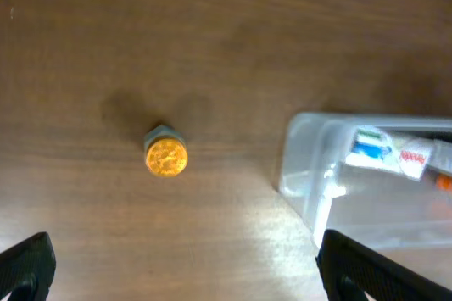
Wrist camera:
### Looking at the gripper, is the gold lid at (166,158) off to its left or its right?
Left.

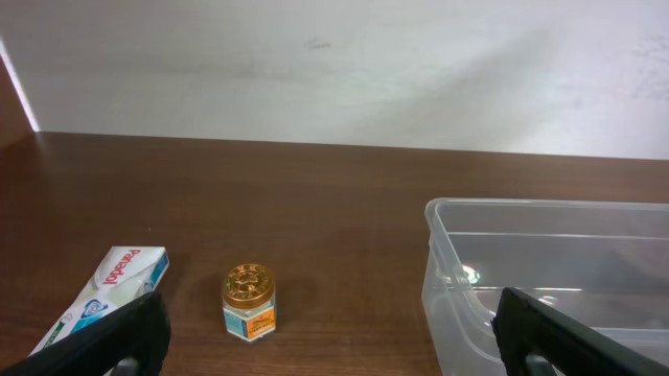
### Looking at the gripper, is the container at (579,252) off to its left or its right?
Right.

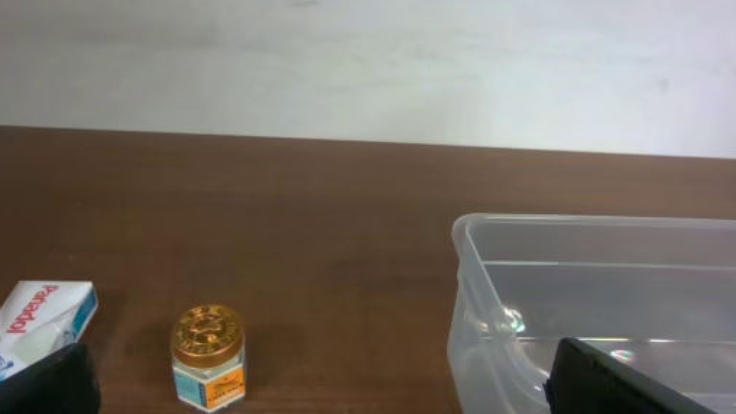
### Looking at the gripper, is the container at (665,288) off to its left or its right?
Right.

